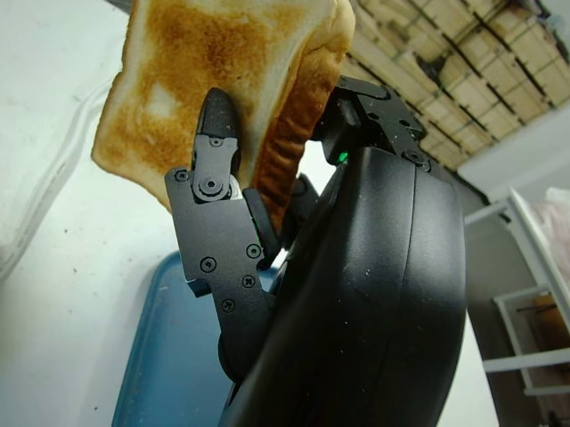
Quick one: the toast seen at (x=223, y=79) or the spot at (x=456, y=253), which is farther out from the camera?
The toast seen at (x=223, y=79) is deeper.
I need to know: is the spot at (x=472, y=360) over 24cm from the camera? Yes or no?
Yes.
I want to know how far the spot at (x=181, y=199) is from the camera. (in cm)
7.8cm or so.
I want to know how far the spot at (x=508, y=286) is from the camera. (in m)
Its depth is about 2.166m.
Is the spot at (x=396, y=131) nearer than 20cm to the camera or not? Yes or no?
Yes.
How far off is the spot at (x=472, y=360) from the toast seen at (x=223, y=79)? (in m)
The distance is about 0.500m.
